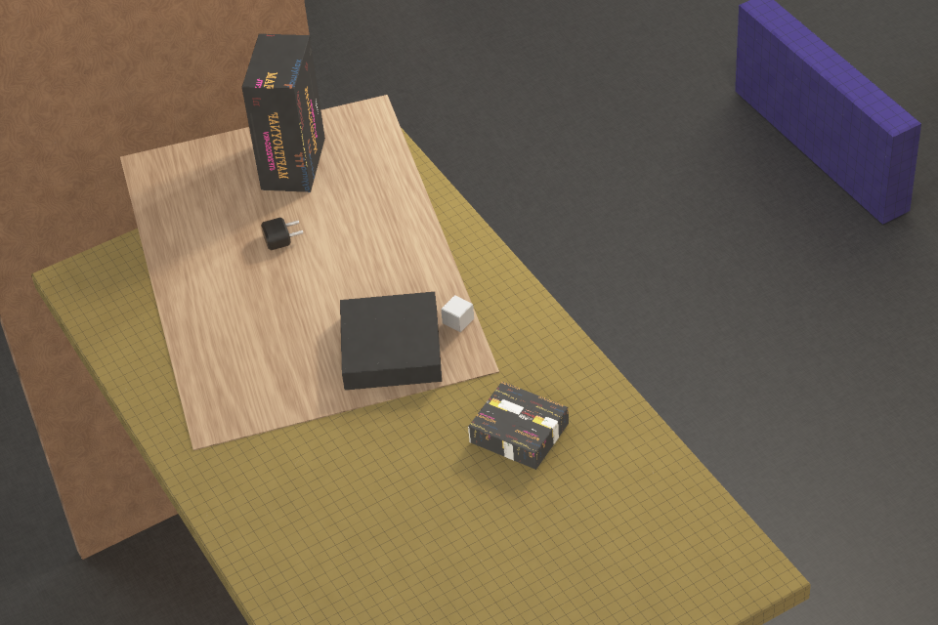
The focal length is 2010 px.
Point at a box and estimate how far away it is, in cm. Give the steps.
Location: (390, 341)
Edges: (341, 345), (437, 336)
Span in the image = √((437 - 341)² + (345 - 336)²) = 96 px
Real span ≈ 10.9 cm
Depth = focal length · real span / span in the image = 2010 · 10.9 / 96 = 228.2 cm
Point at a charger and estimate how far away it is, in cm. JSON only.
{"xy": [277, 232], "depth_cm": 241.8}
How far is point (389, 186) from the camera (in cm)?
249.9
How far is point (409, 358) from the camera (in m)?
2.256
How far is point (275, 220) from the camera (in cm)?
243.3
